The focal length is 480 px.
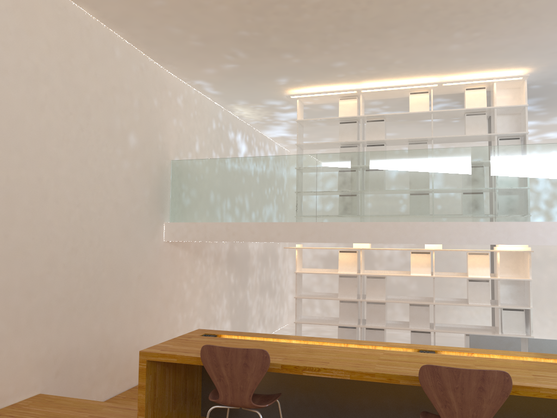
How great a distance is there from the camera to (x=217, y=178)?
18.8ft

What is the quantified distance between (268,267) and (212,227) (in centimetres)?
405

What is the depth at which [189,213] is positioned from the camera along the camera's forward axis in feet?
19.0

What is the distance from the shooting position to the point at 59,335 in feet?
13.5

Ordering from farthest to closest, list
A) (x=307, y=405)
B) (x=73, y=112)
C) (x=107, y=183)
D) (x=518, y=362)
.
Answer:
1. (x=107, y=183)
2. (x=73, y=112)
3. (x=307, y=405)
4. (x=518, y=362)

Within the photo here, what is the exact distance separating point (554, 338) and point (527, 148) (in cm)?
604

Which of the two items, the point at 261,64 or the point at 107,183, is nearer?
the point at 107,183

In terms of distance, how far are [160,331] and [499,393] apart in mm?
4308

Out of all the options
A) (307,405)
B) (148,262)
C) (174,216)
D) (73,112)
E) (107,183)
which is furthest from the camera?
(174,216)

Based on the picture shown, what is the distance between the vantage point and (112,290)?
4.81 meters

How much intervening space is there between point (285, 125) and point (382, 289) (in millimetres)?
3672

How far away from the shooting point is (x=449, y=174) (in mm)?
4946

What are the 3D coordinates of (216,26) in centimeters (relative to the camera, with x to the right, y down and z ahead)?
(-61, -181, 479)

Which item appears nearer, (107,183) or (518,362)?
(518,362)

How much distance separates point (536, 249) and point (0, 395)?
30.0 feet

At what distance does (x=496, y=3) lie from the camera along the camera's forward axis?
4.23m

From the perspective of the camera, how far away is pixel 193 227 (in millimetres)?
5644

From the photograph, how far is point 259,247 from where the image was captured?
8972 millimetres

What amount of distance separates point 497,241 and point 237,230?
270 centimetres

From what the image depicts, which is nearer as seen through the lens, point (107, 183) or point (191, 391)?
point (191, 391)

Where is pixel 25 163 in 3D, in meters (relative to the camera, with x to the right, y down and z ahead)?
(-1.99, -0.36, 3.79)

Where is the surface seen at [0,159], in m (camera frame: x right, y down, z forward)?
(-2.05, -0.37, 3.57)

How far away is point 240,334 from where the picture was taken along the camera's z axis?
332cm
